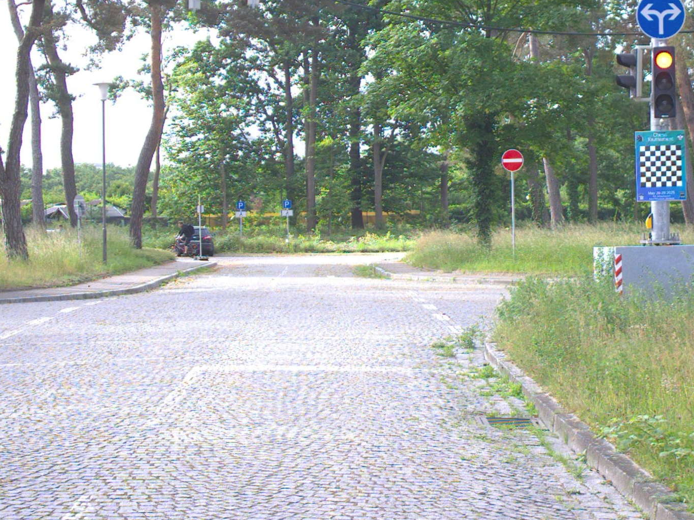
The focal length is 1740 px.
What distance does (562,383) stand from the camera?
15.1 metres

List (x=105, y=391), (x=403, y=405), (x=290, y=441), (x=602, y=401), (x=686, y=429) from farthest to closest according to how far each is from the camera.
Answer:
(x=105, y=391) > (x=403, y=405) > (x=602, y=401) > (x=290, y=441) > (x=686, y=429)

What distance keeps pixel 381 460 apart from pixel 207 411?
275 cm

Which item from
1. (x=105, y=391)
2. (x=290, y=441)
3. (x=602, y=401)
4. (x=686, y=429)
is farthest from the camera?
(x=105, y=391)

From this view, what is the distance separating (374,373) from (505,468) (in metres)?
6.42

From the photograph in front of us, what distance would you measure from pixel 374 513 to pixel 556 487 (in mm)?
1836

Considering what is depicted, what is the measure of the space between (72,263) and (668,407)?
33.2 meters

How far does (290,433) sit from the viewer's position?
1230 centimetres

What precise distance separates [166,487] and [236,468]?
847mm

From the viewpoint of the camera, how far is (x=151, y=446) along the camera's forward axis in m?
11.5

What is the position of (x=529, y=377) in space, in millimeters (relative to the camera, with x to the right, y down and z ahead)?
(1711, 1094, 16244)

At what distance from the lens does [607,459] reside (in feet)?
37.2

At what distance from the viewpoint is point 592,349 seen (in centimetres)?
1647

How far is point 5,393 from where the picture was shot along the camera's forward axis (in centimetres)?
1584

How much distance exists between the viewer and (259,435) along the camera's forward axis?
480 inches

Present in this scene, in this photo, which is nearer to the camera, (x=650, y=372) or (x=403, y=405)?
(x=650, y=372)

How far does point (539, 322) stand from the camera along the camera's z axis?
63.6 feet

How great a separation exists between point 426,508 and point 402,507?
141 mm

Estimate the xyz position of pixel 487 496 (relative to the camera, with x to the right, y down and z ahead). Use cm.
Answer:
(80, 133, 981)

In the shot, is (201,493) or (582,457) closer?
(201,493)

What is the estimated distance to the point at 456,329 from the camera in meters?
24.0

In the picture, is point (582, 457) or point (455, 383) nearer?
point (582, 457)

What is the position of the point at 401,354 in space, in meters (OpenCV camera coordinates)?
(0.62, 1.07, 19.78)
